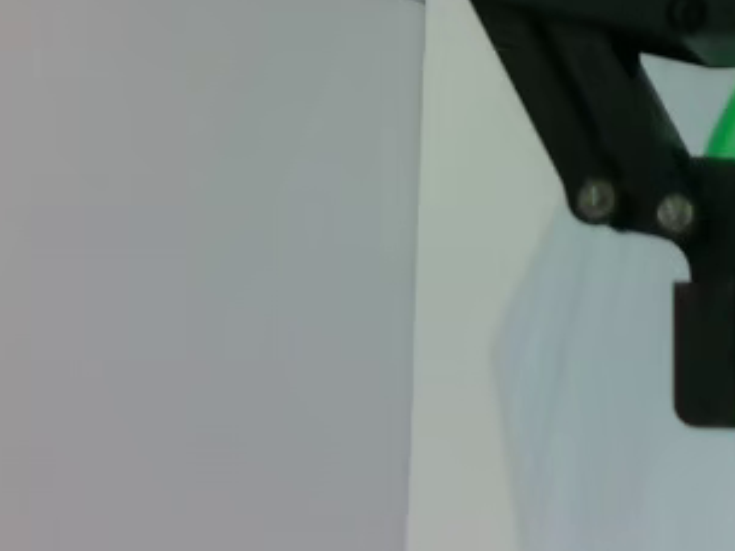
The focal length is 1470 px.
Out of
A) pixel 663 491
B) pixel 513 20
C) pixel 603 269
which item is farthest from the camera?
pixel 603 269

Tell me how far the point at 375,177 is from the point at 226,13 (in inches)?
4.89

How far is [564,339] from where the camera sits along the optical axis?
0.461 metres

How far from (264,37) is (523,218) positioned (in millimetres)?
264

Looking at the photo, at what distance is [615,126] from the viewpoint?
175 mm

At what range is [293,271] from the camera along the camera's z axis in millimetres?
660

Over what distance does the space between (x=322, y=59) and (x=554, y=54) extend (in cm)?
59.1

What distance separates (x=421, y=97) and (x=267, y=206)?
0.129 meters

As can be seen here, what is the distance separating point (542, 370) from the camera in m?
0.475

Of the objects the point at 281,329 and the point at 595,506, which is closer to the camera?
the point at 595,506

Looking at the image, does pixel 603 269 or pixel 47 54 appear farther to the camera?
pixel 47 54

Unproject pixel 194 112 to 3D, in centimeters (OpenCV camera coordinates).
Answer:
(-8.2, -7.8, 70.5)

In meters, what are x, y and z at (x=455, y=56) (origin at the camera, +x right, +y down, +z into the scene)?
(0.043, -0.107, 0.714)

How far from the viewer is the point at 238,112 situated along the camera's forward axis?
0.714 m

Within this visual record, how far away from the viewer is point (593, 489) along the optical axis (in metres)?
0.409

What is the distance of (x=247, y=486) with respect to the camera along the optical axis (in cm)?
58.4

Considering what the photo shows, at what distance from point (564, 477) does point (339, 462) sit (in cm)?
18.3

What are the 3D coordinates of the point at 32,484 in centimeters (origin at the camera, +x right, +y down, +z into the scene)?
(-12.2, 7.6, 56.0)

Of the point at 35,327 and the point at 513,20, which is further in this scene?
the point at 35,327

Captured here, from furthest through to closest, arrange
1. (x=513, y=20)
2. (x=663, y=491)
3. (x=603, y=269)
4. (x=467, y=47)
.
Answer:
(x=467, y=47)
(x=603, y=269)
(x=663, y=491)
(x=513, y=20)

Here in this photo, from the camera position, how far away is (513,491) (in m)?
0.475

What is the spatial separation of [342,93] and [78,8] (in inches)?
5.30

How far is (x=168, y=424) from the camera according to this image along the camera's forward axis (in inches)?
23.31
